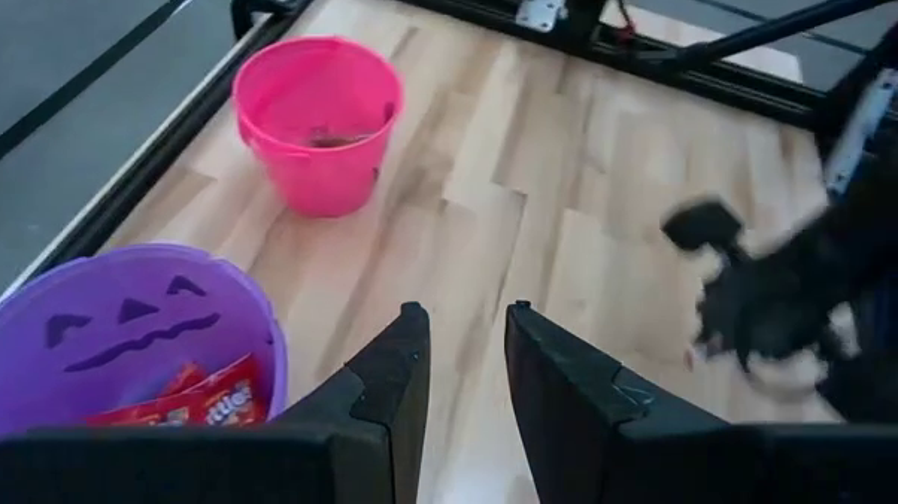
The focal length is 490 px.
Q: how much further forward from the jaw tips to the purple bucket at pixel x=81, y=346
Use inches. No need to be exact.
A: 7
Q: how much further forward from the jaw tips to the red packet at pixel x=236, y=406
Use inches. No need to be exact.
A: 8
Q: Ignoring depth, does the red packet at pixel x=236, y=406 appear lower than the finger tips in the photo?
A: Yes
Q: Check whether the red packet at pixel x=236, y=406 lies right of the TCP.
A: No
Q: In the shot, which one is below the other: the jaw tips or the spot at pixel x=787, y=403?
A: The spot at pixel x=787, y=403
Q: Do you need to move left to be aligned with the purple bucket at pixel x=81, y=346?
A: Yes
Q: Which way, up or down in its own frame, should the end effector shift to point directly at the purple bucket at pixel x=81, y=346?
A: down
